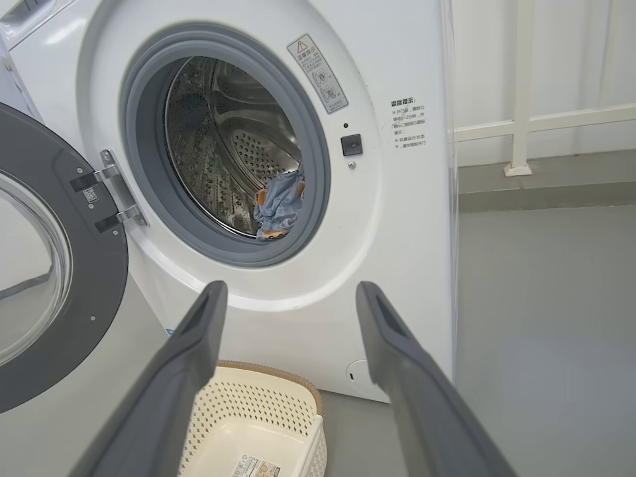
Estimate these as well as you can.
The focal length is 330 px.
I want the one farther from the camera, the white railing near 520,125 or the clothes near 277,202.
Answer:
the white railing
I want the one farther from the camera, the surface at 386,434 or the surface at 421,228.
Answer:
the surface at 386,434
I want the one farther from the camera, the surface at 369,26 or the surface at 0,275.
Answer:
the surface at 0,275
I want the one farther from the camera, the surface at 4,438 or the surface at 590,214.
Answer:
the surface at 590,214
